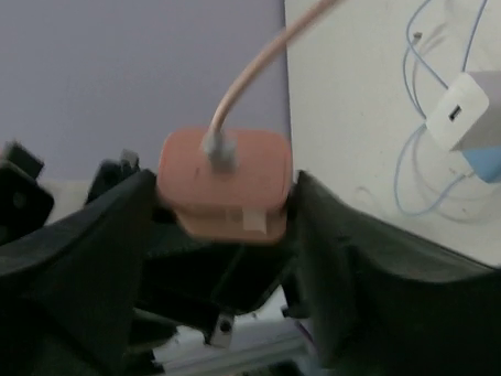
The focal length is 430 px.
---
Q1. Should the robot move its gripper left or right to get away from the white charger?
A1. Left

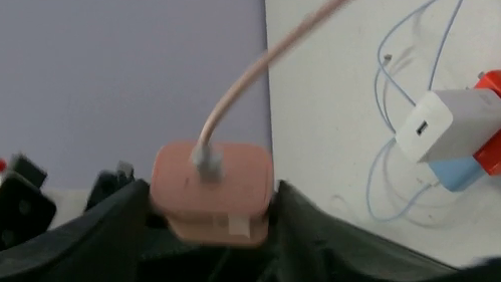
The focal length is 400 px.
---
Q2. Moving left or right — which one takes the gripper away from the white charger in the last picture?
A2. Left

